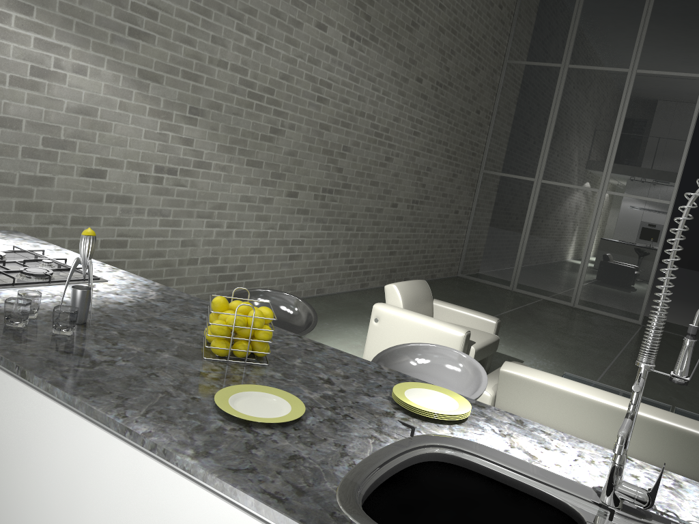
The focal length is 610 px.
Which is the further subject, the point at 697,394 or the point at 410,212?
the point at 410,212

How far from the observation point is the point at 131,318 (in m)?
1.94

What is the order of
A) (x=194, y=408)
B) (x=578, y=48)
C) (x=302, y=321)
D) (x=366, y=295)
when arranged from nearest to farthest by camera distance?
(x=194, y=408), (x=302, y=321), (x=366, y=295), (x=578, y=48)

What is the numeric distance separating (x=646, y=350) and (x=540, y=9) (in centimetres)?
1068

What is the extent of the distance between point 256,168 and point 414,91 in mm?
3306

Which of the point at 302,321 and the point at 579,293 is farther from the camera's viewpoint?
the point at 579,293

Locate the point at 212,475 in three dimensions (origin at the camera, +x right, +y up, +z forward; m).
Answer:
(-0.25, -0.39, 1.12)

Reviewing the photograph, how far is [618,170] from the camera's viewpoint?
9948mm

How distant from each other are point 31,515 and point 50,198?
127 inches

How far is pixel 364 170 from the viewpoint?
7.66m

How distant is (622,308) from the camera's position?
9.99 metres

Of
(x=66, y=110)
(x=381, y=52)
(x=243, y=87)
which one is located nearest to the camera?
(x=66, y=110)

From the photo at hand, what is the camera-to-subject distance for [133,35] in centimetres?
441

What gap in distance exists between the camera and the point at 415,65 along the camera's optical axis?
812 cm

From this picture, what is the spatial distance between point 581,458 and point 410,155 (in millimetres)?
7409

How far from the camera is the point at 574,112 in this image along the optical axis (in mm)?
10280

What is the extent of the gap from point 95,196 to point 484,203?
7990 mm

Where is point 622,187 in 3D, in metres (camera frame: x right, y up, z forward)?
(4.48, 1.23, 9.93)

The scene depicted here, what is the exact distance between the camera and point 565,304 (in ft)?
34.3

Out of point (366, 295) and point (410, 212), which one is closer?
point (366, 295)

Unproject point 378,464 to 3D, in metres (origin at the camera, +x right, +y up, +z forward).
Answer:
(0.06, -0.43, 1.27)

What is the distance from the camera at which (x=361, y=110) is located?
7254 mm

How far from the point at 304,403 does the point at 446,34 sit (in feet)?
26.8
